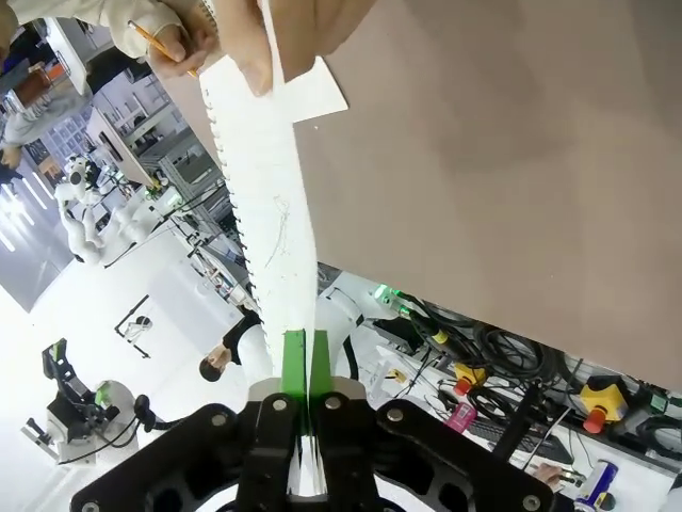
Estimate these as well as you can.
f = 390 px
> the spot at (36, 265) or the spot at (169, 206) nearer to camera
the spot at (169, 206)
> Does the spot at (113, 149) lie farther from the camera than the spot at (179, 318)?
no
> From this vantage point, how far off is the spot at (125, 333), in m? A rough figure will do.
2.4 meters
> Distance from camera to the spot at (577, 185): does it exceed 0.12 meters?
yes
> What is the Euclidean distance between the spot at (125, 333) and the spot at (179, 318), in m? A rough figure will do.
0.4 meters
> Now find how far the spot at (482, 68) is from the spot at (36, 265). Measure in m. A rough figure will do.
3.7 meters
